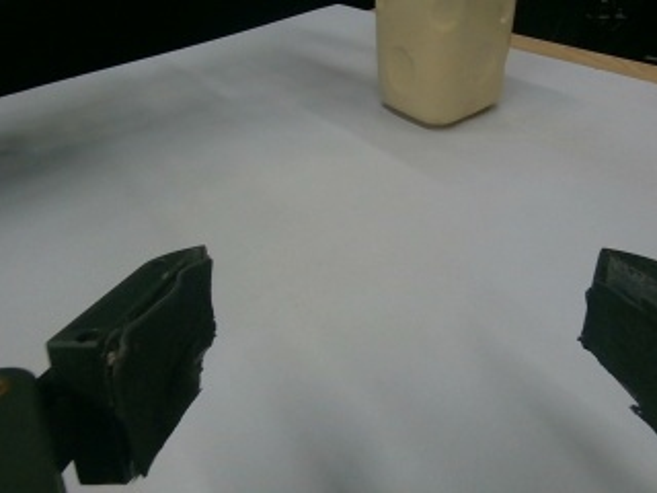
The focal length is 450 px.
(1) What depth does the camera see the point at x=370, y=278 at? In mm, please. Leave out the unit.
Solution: 232
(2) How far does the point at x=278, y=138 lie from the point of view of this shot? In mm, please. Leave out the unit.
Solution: 356
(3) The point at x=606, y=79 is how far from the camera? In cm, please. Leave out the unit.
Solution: 37.8
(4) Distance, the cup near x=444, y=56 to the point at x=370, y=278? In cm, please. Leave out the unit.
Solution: 17.0
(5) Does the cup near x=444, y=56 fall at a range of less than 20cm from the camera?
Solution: Nope.
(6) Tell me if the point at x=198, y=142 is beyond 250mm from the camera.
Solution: Yep.
